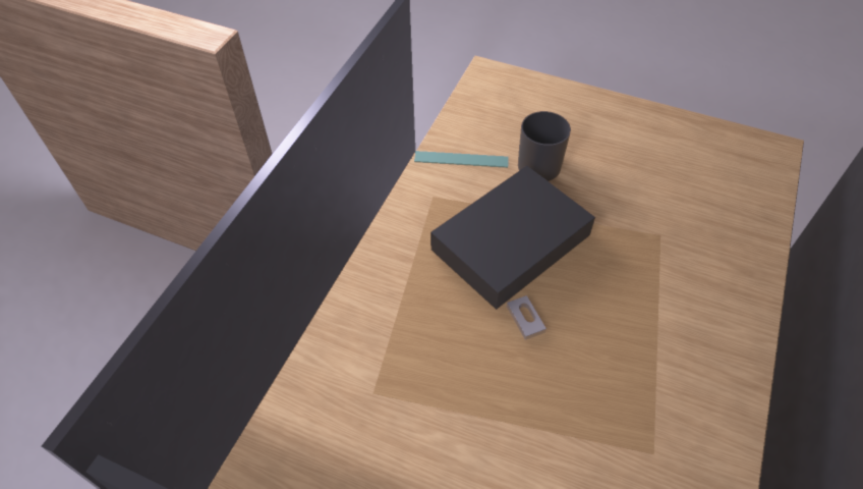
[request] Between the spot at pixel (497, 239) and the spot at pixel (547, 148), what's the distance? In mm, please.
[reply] about 215 millimetres
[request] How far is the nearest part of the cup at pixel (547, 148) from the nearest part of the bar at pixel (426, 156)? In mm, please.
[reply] about 20 millimetres
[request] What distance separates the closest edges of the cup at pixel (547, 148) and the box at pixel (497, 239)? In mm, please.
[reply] about 15 millimetres
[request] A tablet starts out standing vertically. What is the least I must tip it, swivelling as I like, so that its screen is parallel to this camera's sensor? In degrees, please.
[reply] about 53 deg
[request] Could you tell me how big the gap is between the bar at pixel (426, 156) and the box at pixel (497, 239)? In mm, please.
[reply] about 54 millimetres
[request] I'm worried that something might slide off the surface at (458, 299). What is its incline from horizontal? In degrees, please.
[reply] about 0 deg
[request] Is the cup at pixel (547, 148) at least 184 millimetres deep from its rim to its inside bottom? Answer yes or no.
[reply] no
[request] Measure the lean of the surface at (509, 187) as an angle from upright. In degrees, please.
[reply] about 90 deg
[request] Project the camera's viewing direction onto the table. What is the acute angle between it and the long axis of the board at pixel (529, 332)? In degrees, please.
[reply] about 21 deg
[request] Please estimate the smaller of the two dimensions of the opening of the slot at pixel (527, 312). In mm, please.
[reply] about 19 millimetres
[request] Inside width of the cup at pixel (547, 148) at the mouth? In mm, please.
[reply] about 90 millimetres
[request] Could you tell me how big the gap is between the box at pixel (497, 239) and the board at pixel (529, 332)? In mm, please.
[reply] about 6 millimetres
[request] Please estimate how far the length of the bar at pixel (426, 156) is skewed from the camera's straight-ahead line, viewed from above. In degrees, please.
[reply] about 84 deg
